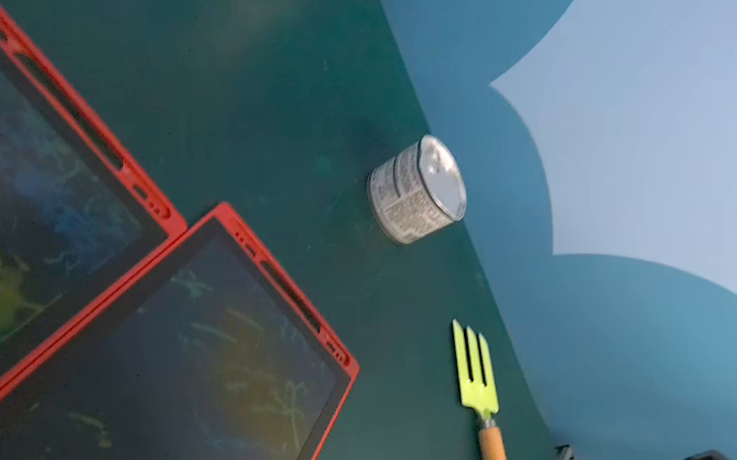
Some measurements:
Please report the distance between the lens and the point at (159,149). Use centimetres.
Looks like 31.4 cm.
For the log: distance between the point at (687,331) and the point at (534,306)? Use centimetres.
Close to 17.9 cm.
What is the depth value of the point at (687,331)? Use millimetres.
Around 515 mm.
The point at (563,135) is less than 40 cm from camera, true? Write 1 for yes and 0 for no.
0
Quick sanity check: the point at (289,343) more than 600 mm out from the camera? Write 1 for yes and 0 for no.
0
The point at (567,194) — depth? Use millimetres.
Approximately 567 mm.
